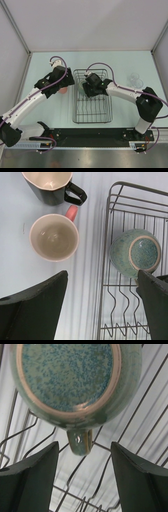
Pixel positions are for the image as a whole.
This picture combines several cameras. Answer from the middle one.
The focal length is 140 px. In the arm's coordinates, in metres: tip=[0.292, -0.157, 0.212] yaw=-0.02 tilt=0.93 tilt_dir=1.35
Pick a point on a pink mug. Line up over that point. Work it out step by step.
Pink mug: pixel (54, 236)
Going straight down, the gripper lands at: (82, 266)
Offset right in the picture ≈ -0.067 m
Offset up in the picture ≈ 0.070 m
Picture right, in the arm's axes = (cos(yaw), sin(yaw)) = (cos(-0.02), sin(-0.02)) = (1.000, -0.020)
Picture up, in the arm's axes = (-sin(yaw), cos(yaw)) = (0.020, 1.000)
Move = offset right × picture right + offset up × picture up = -0.067 × (1.000, -0.020) + 0.070 × (0.020, 1.000) = (-0.066, 0.071) m
Target = tip + move = (0.292, -0.157) + (-0.066, 0.071) = (0.226, -0.086) m
Distance to move = √((-0.066)² + 0.071²) = 0.097 m
Already lined up (within 0.02 m)? 0.097 ≥ 0.02, so no
